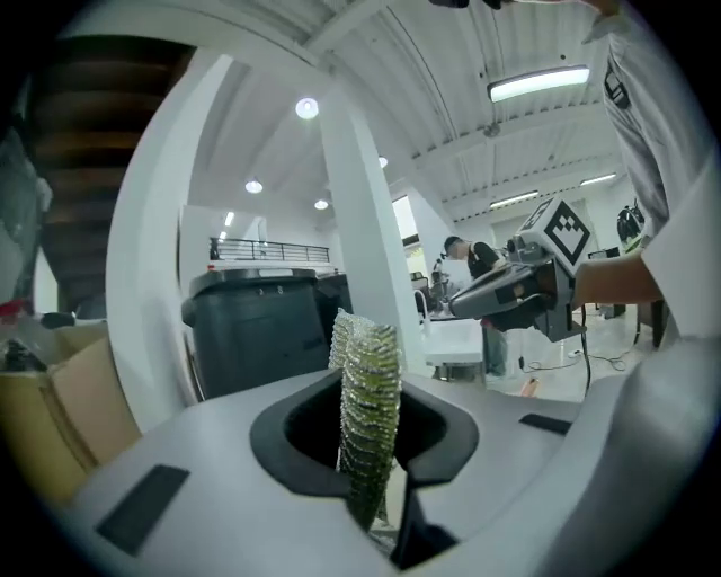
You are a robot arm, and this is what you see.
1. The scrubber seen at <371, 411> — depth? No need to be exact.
3 inches
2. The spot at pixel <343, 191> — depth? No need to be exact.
33 inches
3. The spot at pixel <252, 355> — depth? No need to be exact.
21 inches
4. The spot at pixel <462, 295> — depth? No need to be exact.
8 inches
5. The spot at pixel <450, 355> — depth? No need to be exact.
31 inches
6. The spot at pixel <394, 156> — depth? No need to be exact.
70 inches
